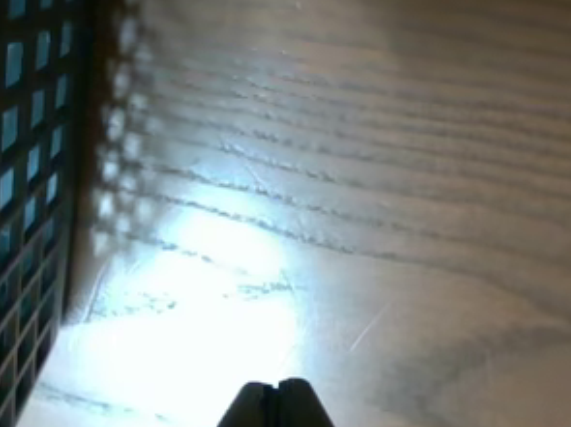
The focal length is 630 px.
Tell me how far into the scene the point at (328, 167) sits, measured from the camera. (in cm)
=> Approximately 17.2 centimeters
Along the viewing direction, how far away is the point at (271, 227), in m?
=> Approximately 0.179 meters
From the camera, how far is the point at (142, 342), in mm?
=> Approximately 197 millimeters
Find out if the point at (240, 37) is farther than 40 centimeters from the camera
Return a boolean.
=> False
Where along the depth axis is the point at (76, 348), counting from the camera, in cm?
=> Approximately 20.0 centimeters
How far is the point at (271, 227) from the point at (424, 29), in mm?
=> Approximately 67 millimeters
